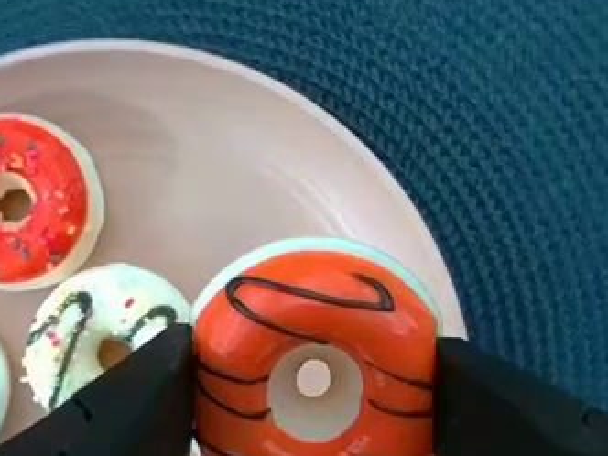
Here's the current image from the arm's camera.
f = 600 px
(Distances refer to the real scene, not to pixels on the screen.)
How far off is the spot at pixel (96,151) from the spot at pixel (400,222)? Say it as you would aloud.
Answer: Nine centimetres.
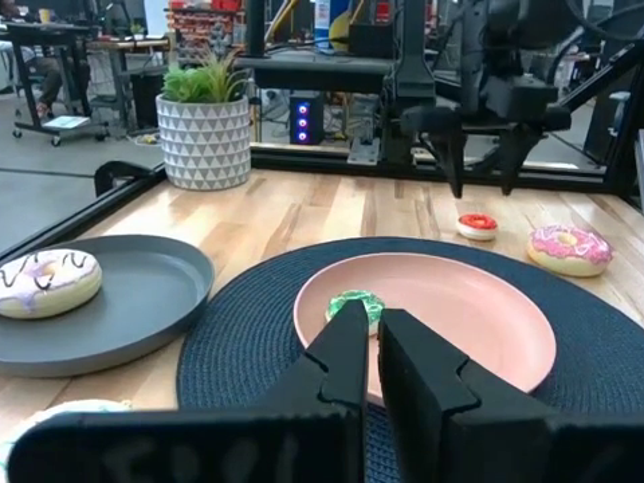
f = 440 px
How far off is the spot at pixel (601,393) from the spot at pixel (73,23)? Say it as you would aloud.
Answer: Four hundred seventy-three centimetres.
